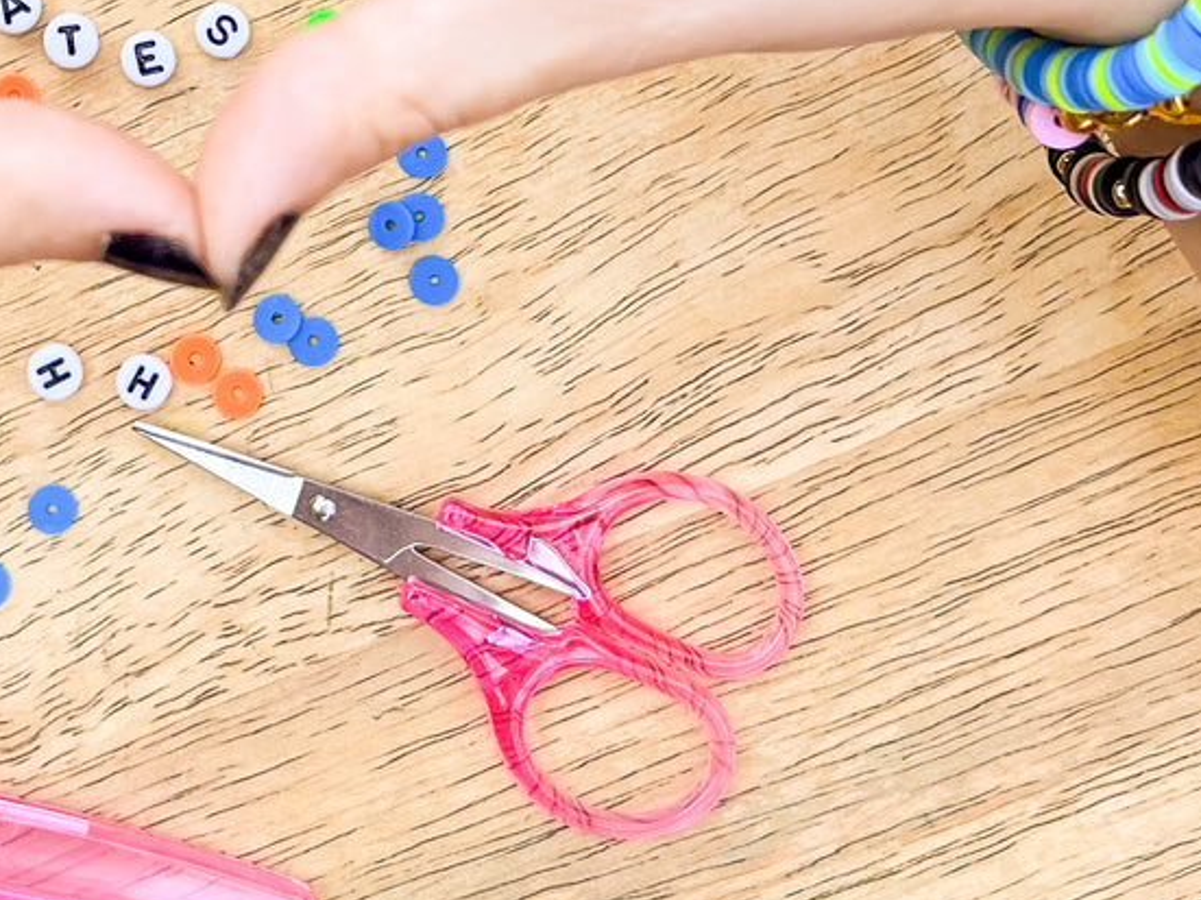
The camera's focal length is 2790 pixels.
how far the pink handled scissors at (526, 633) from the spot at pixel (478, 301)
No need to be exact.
43 mm.
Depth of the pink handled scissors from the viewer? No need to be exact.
350 mm.
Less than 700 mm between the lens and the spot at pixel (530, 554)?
Yes.
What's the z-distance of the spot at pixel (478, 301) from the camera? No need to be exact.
362 mm.
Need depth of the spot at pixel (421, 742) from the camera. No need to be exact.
353 mm.
